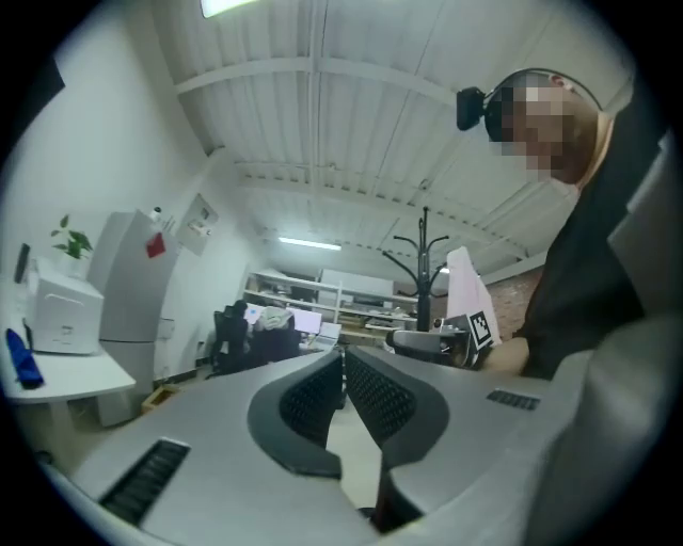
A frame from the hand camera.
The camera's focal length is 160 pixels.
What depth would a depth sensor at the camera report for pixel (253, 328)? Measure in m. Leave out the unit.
1.35
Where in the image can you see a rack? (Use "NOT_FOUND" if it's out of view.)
(424, 253)
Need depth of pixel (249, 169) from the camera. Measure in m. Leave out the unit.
1.82
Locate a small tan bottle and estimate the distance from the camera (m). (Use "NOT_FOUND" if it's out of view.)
NOT_FOUND
